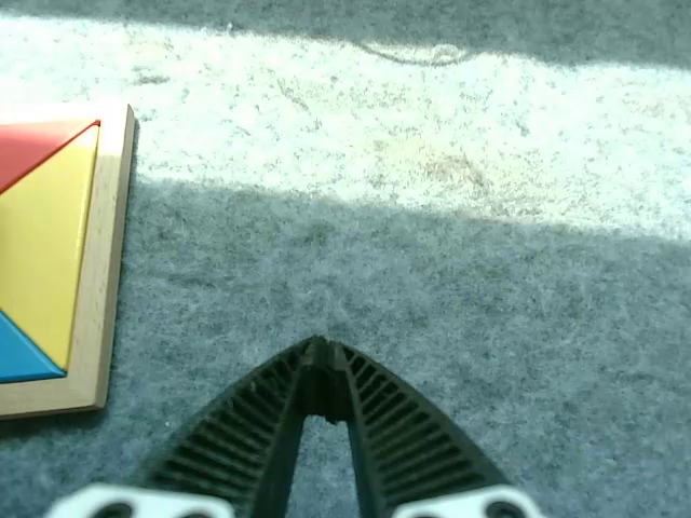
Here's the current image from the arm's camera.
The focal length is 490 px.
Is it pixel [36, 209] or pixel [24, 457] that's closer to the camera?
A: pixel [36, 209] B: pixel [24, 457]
B
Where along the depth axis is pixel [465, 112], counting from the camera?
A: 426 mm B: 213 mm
B
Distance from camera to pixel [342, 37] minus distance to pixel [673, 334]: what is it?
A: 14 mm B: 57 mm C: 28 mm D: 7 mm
B
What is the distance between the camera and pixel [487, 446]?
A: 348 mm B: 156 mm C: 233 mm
B
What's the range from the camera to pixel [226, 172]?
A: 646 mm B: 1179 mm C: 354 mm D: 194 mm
D
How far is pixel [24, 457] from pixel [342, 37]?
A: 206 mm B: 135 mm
A
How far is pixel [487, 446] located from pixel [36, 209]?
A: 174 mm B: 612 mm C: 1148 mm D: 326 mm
A
